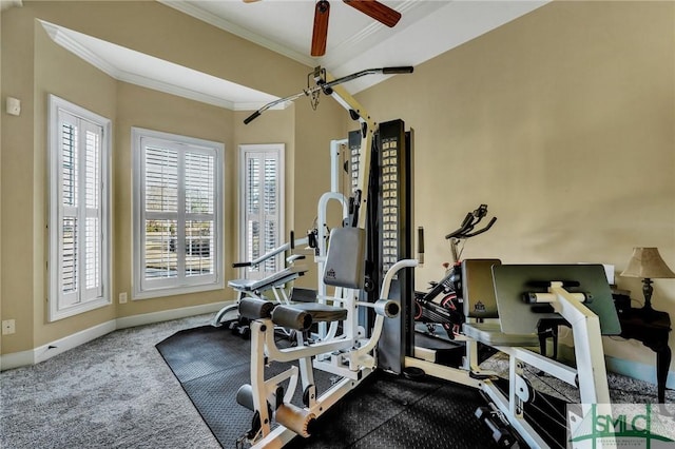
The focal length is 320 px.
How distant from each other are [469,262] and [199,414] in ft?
6.49

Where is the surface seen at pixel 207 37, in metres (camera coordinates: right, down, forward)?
(-1.48, -2.13, 3.60)

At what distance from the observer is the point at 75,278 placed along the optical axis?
3.18 meters

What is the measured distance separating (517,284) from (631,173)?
1926 mm

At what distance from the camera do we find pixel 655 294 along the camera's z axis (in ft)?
7.64

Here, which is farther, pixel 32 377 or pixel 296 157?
pixel 296 157

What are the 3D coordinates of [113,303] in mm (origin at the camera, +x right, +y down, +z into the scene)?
(-2568, 900, 3631)

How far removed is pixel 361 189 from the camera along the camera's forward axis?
2.39m

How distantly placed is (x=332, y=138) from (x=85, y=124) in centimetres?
297

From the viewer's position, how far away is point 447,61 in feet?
11.9

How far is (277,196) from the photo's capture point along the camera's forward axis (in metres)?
4.53

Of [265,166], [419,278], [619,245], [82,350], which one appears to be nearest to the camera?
[619,245]

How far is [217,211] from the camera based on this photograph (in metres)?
4.46

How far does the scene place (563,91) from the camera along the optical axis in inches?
109

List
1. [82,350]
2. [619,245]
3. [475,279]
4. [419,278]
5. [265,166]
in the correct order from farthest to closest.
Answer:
[265,166] > [419,278] > [82,350] > [619,245] > [475,279]

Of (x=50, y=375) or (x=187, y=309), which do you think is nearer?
(x=50, y=375)

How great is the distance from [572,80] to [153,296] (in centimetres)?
494

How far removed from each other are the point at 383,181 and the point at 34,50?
125 inches

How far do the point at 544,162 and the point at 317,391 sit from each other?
2754 millimetres

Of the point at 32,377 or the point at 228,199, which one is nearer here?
the point at 32,377

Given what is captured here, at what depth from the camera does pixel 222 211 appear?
14.7 ft

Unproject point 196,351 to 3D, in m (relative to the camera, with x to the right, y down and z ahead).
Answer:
(-1.33, 1.20, 2.99)

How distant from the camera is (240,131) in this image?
4594mm
